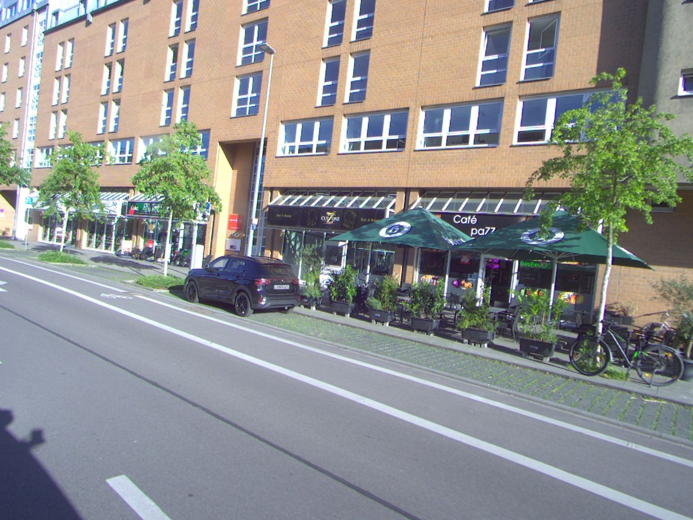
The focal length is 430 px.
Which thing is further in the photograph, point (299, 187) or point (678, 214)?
point (299, 187)

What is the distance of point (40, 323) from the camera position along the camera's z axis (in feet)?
24.0

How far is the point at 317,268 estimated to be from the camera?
46.6 feet

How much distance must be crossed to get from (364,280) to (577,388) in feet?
42.2

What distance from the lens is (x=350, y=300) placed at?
12.6 meters

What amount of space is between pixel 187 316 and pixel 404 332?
17.9 feet

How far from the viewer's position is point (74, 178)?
21.7 metres

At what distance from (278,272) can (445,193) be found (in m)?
9.12

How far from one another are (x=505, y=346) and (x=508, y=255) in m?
3.90

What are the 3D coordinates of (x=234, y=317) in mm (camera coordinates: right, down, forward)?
(-3026, 1502, 11497)

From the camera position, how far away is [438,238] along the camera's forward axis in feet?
37.6

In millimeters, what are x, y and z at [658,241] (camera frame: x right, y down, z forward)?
(10080, -588, 13840)

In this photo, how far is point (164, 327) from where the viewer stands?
8514 millimetres

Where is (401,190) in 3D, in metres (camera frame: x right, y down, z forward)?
(2.35, -2.84, 18.31)

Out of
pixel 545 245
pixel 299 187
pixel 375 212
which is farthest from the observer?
pixel 299 187

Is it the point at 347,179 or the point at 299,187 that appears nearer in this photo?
the point at 347,179

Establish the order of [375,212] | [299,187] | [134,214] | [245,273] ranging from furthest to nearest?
[134,214]
[299,187]
[375,212]
[245,273]

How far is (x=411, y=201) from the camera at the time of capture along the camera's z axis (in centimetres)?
1801

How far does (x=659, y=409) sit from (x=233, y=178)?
76.2 ft

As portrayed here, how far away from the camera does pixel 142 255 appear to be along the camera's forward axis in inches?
1102

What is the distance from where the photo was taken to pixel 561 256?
36.6 ft

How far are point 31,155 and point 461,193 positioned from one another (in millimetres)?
39038

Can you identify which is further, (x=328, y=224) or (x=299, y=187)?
(x=299, y=187)
